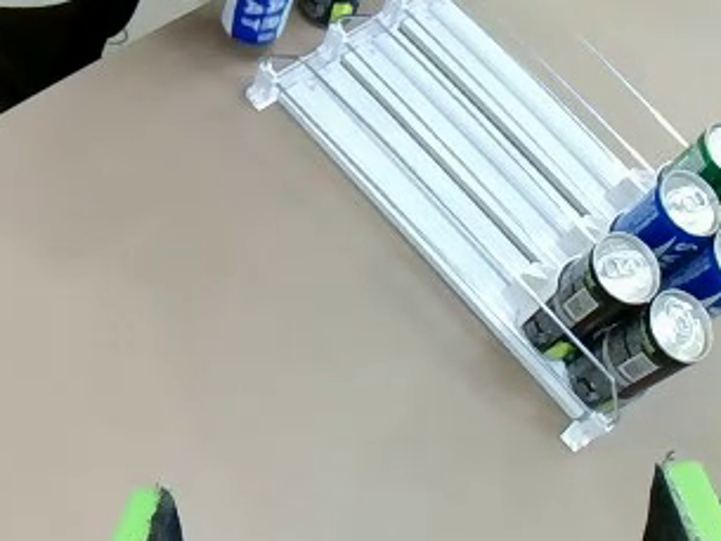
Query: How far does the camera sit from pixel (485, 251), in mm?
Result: The camera is 665mm from pixel (485, 251).
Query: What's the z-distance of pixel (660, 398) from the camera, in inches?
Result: Somewhere near 26.2in.
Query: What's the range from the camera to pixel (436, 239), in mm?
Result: It's about 655mm away.
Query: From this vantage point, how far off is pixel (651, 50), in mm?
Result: 835mm from the camera.
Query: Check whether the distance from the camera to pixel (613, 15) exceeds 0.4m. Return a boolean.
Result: true
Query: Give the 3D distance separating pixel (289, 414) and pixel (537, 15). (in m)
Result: My estimate is 0.471m.
